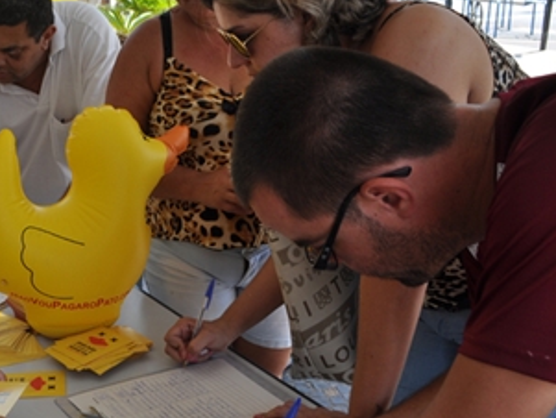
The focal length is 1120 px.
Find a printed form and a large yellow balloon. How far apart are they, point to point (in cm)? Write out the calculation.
Printed form: pixel (176, 405), depth: about 143.4 cm
Large yellow balloon: pixel (72, 228), depth: about 153.4 cm
Difference across the image: about 26.9 cm
Depth difference = 153.4 - 143.4 = 10.0 cm
Distance = sqrt(difference across the image^2 + depth difference^2) = sqrt(26.9^2 + 10.0^2) = 28.7 cm
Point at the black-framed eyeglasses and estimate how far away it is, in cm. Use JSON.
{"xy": [327, 248], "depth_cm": 107.7}
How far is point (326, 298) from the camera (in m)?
1.45
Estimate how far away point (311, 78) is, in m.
1.05
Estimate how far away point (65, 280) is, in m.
1.54
